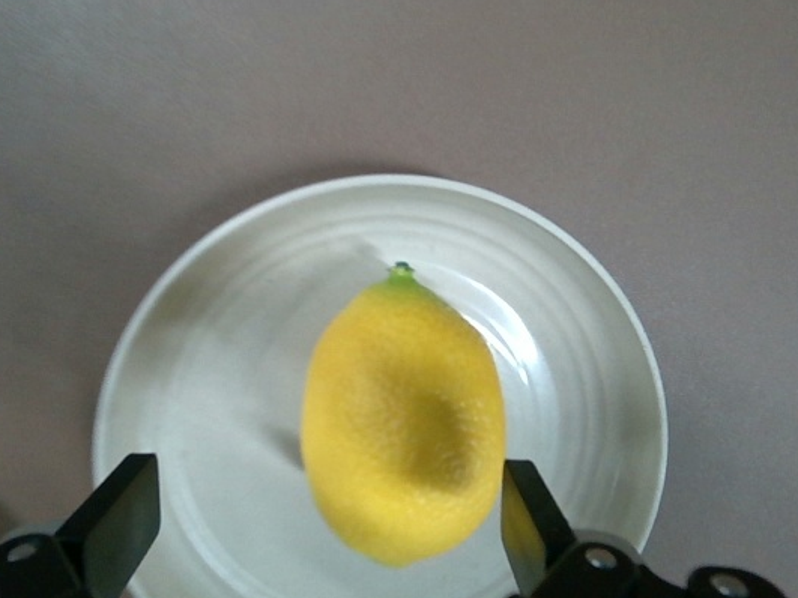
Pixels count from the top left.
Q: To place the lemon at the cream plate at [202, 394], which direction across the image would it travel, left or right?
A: left
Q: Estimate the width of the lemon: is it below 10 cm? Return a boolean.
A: true
